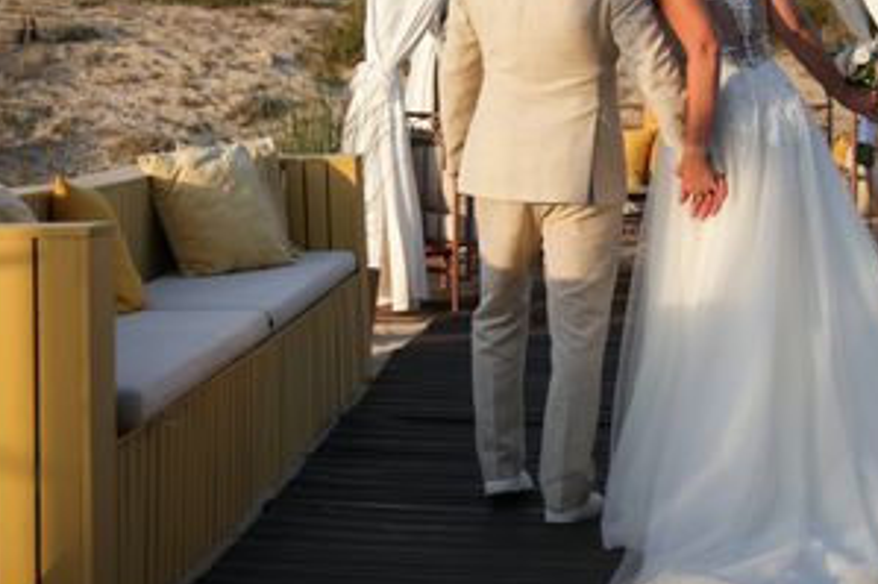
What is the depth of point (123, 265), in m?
4.732
